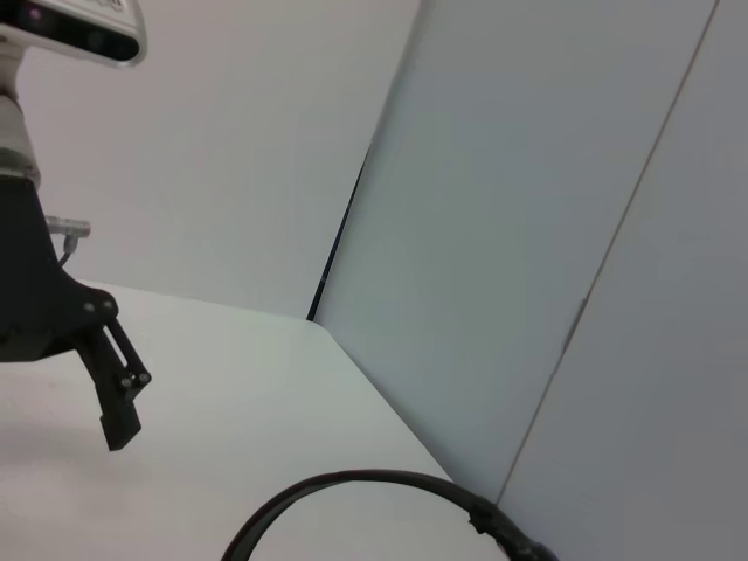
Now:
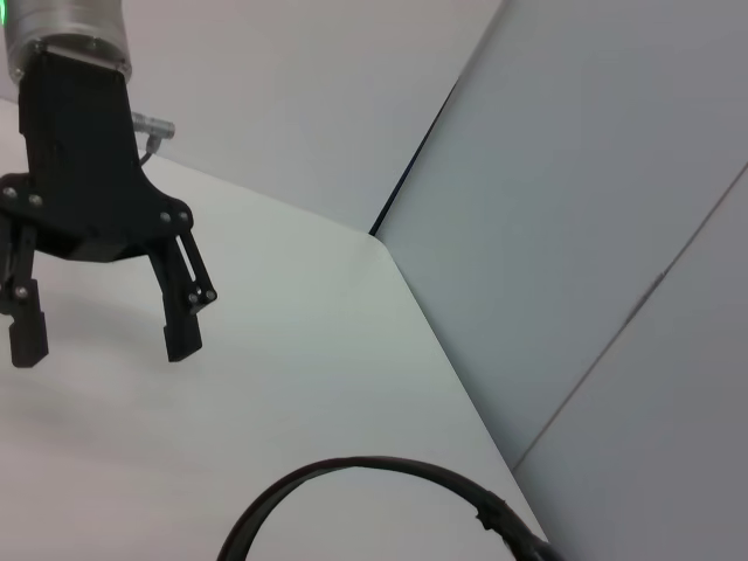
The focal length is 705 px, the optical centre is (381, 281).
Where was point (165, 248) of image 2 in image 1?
[92, 338]
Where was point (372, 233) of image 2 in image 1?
[309, 318]
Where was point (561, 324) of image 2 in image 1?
[503, 366]
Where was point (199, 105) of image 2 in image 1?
[117, 219]
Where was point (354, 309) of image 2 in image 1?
[301, 391]
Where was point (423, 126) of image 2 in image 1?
[341, 208]
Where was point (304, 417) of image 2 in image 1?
[262, 502]
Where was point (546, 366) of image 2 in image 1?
[497, 410]
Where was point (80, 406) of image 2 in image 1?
[22, 523]
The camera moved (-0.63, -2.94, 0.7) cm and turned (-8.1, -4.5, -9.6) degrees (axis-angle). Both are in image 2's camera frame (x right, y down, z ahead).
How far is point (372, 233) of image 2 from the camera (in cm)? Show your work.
Same point in image 1: (309, 318)
Lens distortion: small
With the camera's turn undone = (309, 318) rotated by (8.1, 4.5, 9.6) degrees = (367, 211)
Shift in y = 211 − 233 = -22 px
Pixels from centre = 211 − 281 = -70 px
Depth = (focal length × move down − pixels from centre × move ahead) / shift = (705 × (-2.94) − (-70) × 0.7) / (-22) = (-2072.7 − (-49)) / (-22) = -2023.7 / (-22) = 92.0 cm
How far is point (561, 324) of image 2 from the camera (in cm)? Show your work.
Same point in image 1: (503, 366)
Lens distortion: small
With the camera's turn undone = (503, 366) rotated by (8.1, 4.5, 9.6) degrees = (552, 291)
Shift in y = 291 − 324 = -33 px
Pixels from centre = 291 − 281 = 10 px
Depth = (focal length × move down − pixels from centre × move ahead) / shift = (705 × (-2.94) − 10 × 0.7) / (-33) = (-2072.7 − 7) / (-33) = -2079.7 / (-33) = 63.0 cm
